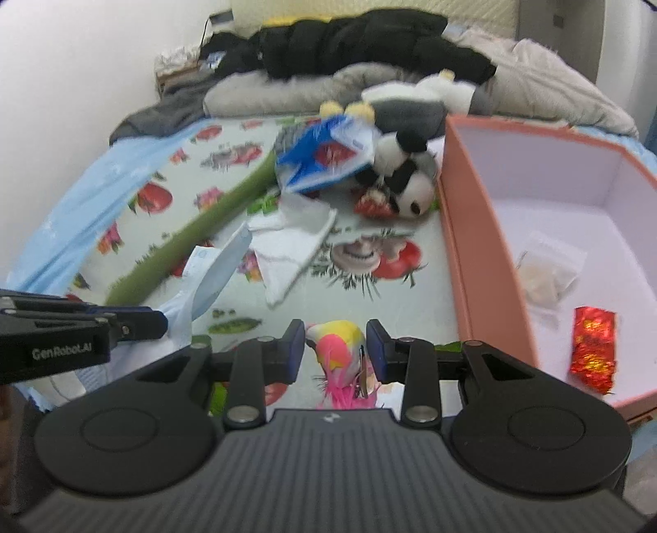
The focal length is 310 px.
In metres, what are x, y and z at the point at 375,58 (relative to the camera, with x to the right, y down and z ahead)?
(0.096, -0.450, 0.593)

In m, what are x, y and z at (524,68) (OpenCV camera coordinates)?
(0.612, -0.597, 0.700)

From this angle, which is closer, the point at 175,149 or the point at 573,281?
the point at 573,281

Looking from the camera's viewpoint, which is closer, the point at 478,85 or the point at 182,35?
the point at 478,85

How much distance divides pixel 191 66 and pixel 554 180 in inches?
75.14

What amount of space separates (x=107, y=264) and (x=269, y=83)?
2.011 ft

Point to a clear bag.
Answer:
(546, 271)

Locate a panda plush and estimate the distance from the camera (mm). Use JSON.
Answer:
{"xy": [407, 185], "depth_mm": 352}

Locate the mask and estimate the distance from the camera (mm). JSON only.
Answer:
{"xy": [214, 271], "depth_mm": 209}

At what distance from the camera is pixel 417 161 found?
363mm

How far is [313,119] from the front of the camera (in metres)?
0.625

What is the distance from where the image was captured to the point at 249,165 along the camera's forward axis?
0.519 m

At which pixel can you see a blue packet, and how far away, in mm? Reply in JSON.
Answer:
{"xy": [325, 160], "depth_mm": 388}

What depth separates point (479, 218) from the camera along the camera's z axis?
22.2 centimetres

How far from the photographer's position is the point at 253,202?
1.443ft

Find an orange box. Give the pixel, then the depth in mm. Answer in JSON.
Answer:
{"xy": [464, 254], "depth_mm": 265}

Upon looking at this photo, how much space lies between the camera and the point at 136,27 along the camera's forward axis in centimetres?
112.7

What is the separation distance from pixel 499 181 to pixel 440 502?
0.427 metres

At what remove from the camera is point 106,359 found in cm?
11.1

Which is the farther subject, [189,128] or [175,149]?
[189,128]

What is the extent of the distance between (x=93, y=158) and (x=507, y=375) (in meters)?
1.763

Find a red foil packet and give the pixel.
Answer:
(593, 349)

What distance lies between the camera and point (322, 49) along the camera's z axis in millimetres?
651
